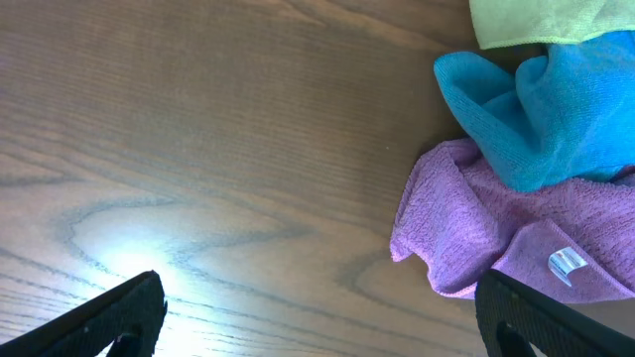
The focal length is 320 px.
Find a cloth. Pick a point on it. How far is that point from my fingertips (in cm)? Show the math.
Where the fingertips would meet: at (313, 294), depth ≈ 9.5 cm
Cloth: at (548, 122), depth ≈ 23.2 cm
Forward = object depth - fingertip depth = 23.2 - 9.5 = 13.7 cm
Right of the fingertips ≈ 17.0 cm
Down from the fingertips ≈ -7.4 cm
Straight-line distance = √(forward² + right² + down²) = √(13.7² + 17.0² + (-7.4)²) = 23.1 cm
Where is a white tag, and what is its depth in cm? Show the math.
Location: (566, 259)
Edge pixels: (556, 275), (577, 254)
Apparent size = √((577 - 556)² + (275 - 254)²) = 30 px
Physical size ≈ 2.5 cm
Distance = focal length × physical size / apparent size = 320 × 2.5 / 30 = 26.7 cm
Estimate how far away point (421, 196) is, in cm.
25.1
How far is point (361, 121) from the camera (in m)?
0.286
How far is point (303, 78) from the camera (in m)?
0.283
